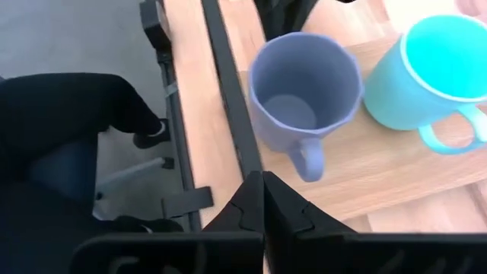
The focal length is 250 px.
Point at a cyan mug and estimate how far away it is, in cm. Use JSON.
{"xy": [421, 101], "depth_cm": 20.9}
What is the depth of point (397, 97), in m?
0.226
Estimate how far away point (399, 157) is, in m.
0.279
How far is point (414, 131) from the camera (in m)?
0.286
